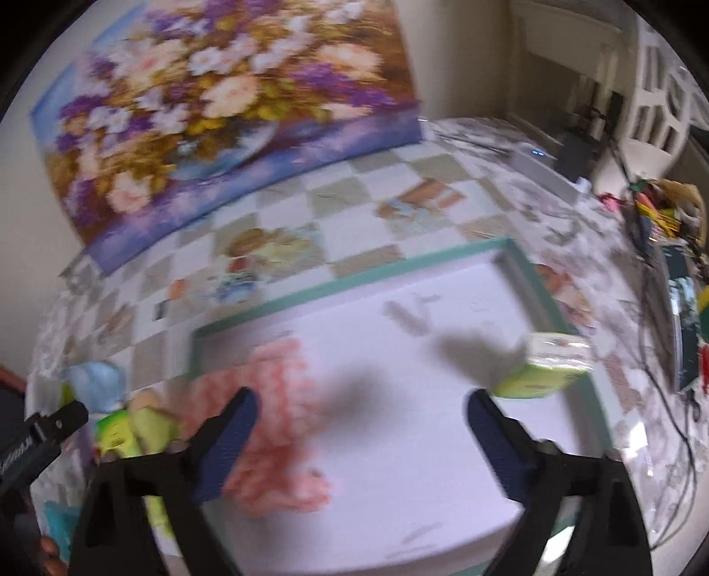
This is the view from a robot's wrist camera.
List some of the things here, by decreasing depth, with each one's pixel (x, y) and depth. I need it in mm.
1. white power strip: [532, 162]; 268 mm
2. white tray: [395, 352]; 204 mm
3. pink checkered cloth: [273, 472]; 151 mm
4. yellow green package: [552, 362]; 121 mm

